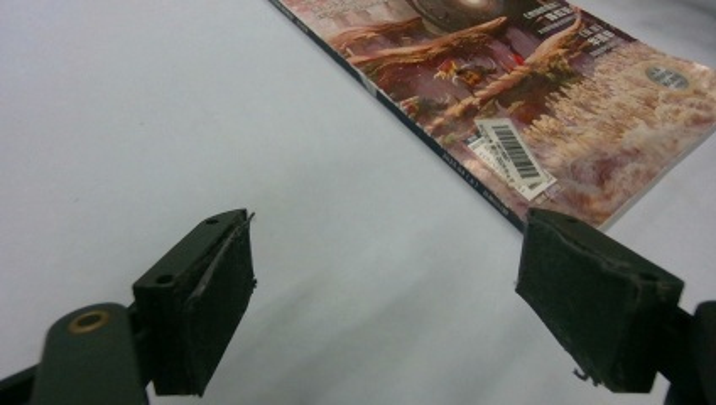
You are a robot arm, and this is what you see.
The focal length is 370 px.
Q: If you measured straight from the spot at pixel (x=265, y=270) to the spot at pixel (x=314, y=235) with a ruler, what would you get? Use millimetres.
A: Approximately 23mm
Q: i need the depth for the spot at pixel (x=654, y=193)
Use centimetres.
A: Approximately 17.8cm
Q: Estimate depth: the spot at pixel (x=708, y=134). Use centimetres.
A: Approximately 21.0cm
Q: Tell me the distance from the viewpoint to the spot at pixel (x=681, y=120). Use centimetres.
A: Approximately 20.7cm
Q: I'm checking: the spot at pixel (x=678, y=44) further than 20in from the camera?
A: No
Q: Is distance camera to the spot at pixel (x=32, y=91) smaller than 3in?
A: No
